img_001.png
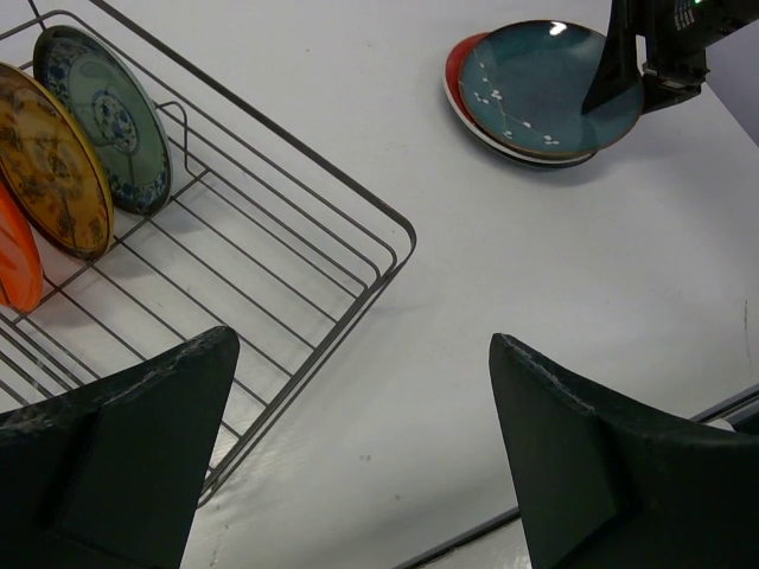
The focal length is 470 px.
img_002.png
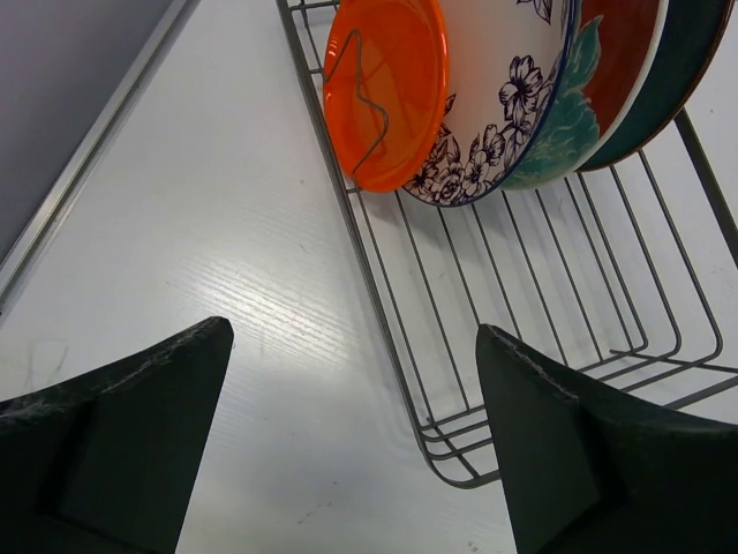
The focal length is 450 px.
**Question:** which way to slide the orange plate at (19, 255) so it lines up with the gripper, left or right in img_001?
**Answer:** right

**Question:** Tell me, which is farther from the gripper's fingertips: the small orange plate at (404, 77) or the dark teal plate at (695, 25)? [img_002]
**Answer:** the dark teal plate

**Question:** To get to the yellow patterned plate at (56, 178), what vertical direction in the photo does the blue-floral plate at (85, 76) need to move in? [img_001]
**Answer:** down

